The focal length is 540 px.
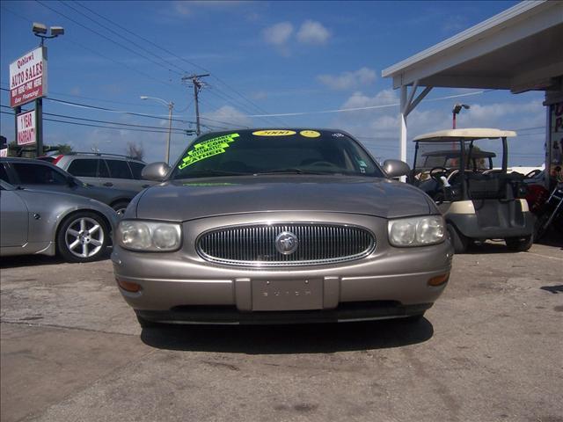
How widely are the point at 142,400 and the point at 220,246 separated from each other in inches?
35.3

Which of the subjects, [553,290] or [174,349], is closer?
[174,349]

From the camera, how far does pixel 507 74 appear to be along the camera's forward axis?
44.2ft

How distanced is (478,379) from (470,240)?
16.8ft

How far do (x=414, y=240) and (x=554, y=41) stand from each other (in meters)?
8.76

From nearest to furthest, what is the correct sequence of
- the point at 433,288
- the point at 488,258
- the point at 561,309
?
the point at 433,288 → the point at 561,309 → the point at 488,258

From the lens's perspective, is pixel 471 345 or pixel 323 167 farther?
pixel 323 167

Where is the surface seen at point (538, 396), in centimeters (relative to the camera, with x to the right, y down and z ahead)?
(131, 95, 277)

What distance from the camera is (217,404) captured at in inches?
108

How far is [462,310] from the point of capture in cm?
444

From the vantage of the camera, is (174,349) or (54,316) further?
(54,316)

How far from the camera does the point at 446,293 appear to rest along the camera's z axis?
16.7 ft

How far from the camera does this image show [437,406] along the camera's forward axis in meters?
2.67

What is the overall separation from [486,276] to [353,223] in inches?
137

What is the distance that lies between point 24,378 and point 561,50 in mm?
11351

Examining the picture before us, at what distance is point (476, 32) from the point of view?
1009 cm

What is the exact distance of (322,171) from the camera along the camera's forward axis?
4312mm

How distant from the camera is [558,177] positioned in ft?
39.4

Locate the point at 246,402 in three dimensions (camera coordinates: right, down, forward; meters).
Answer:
(-0.18, 0.97, 2.75)

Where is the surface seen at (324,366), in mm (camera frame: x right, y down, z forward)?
(249, 907, 3176)

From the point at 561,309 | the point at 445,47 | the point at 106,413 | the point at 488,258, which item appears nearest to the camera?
the point at 106,413

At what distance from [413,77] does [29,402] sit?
11914 millimetres

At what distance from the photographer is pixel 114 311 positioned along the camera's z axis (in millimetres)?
4559
